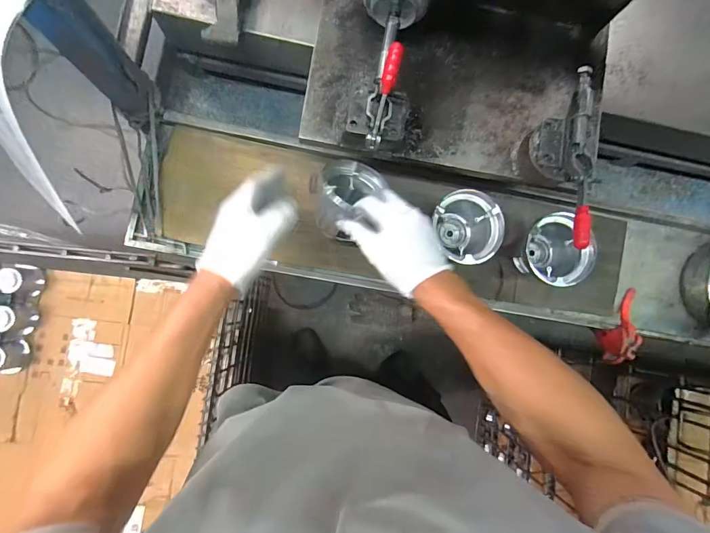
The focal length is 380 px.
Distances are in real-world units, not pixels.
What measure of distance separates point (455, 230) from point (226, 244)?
0.324 metres

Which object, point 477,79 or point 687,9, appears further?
point 687,9

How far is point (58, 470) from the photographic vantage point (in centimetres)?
29.3

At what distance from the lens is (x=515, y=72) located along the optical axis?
0.458 metres

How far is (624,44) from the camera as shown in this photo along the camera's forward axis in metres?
0.527

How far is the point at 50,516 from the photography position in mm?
278

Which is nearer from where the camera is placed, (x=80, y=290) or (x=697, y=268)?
(x=697, y=268)

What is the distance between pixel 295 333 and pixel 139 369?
3.207ft

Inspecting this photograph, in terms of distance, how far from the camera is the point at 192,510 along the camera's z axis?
0.217 m

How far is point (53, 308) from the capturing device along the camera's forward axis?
1.021m

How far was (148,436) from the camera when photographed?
336 millimetres

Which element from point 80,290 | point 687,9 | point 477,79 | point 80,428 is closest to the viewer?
point 80,428

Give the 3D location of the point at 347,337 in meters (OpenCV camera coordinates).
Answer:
(-0.025, 0.245, 1.327)

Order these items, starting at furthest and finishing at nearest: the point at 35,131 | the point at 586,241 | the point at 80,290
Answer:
the point at 35,131 > the point at 80,290 > the point at 586,241

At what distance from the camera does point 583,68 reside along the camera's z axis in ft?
1.265

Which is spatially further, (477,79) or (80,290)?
(80,290)

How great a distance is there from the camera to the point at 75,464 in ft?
0.977

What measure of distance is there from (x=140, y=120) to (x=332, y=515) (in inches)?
20.47

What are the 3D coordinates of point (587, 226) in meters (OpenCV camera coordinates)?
(0.212, -0.037, 0.350)

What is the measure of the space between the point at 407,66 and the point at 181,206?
34.3 cm

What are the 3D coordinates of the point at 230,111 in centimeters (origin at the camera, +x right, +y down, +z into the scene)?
(-19.7, -24.4, 60.4)

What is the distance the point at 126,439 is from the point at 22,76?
1.361 m

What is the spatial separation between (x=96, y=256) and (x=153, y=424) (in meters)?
0.231
